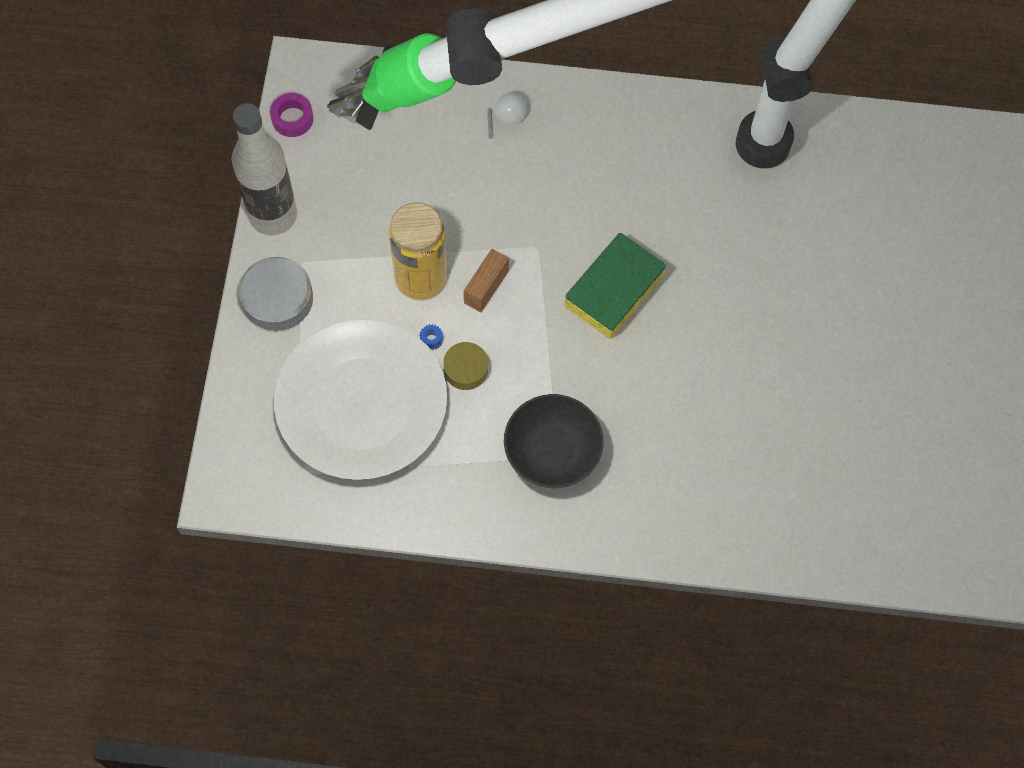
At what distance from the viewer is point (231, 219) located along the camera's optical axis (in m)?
3.017

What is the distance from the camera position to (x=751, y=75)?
123.86 inches

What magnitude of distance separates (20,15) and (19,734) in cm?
140.1

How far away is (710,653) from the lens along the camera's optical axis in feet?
8.954

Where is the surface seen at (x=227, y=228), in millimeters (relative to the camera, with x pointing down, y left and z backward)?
(-288, 527, -3011)

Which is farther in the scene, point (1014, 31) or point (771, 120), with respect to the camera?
point (1014, 31)

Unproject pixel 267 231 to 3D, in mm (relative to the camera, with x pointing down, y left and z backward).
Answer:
(-185, 297, -1970)

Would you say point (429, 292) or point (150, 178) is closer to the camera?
point (429, 292)

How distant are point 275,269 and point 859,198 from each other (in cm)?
72.1

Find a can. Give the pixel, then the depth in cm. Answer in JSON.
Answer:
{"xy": [276, 293], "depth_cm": 191.2}

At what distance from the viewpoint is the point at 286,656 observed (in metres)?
2.718

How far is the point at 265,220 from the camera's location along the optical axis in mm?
1943

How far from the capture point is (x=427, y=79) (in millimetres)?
1689

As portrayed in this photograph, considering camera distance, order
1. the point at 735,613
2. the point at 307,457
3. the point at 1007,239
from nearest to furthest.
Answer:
the point at 307,457
the point at 1007,239
the point at 735,613

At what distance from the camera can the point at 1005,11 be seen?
3.208 m

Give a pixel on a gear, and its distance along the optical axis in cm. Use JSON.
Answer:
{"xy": [434, 332], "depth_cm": 192.4}

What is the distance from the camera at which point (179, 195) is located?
9.956 feet

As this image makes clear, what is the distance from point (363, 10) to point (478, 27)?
1636mm

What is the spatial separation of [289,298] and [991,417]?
32.89 inches
